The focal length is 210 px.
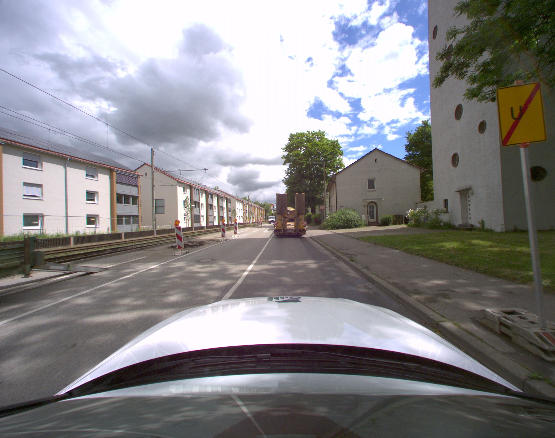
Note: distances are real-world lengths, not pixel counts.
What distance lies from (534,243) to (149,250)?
50.2 ft

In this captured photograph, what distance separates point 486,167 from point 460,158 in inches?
121

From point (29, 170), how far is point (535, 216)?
115 ft

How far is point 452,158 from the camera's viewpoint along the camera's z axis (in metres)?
15.2

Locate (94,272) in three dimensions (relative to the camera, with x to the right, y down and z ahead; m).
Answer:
(-5.62, 1.63, 6.24)

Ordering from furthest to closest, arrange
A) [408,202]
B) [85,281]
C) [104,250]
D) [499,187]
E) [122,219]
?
[122,219], [408,202], [104,250], [499,187], [85,281]

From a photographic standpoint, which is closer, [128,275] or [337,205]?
[128,275]

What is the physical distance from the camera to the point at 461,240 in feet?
26.4

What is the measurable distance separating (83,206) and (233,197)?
49659 millimetres

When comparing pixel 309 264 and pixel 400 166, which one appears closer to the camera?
pixel 309 264

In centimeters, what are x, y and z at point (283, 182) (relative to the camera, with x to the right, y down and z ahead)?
(46, -674, 4033)

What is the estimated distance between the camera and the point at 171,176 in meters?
36.3

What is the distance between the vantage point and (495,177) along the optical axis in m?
10.7

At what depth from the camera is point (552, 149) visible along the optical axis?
969 cm

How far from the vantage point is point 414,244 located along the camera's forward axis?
8.29m

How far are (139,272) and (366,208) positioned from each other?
22.2 meters

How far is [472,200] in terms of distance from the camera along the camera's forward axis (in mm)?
12922

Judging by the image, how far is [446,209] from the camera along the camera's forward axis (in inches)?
615

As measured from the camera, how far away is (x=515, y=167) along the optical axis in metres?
10.1

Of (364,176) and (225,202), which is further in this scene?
(225,202)

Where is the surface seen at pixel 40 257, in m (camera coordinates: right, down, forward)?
(-4.96, 0.82, 4.28)

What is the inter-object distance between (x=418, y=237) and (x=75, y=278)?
13948 mm

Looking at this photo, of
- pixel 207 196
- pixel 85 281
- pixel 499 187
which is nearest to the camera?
pixel 85 281
